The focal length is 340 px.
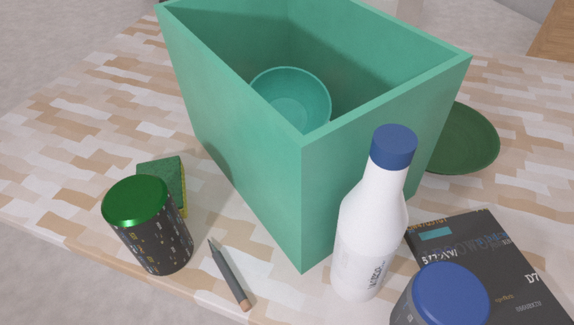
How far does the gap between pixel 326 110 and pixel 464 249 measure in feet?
0.787

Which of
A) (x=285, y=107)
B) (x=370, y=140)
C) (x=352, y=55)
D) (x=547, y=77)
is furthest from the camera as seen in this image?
(x=547, y=77)

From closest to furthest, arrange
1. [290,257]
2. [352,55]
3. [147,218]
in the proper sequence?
[147,218]
[290,257]
[352,55]

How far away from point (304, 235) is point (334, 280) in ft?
0.267

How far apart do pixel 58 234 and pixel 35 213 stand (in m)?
0.060

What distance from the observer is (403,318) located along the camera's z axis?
1.036 ft

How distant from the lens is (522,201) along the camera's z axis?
46.8 centimetres

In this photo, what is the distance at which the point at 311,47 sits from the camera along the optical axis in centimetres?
51.0

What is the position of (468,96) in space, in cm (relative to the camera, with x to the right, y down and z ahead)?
(33.2, -12.1, 62.3)

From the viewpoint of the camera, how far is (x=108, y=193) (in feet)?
1.133

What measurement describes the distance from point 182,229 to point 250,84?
7.91 inches

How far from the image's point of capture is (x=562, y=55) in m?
1.699

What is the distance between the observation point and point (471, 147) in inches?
20.70

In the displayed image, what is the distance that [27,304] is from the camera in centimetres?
134.0

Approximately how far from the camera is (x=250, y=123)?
311mm

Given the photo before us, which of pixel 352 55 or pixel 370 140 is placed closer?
pixel 370 140

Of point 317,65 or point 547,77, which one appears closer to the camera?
point 317,65

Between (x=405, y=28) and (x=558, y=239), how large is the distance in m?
0.331

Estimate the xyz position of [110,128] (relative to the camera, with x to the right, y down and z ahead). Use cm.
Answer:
(-30.9, -5.9, 59.5)

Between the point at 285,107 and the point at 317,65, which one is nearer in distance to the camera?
the point at 285,107

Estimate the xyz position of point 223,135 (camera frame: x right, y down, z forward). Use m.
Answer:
(-0.078, -0.033, 0.417)

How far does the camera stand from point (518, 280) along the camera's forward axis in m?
0.380

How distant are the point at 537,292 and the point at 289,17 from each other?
47.9 cm
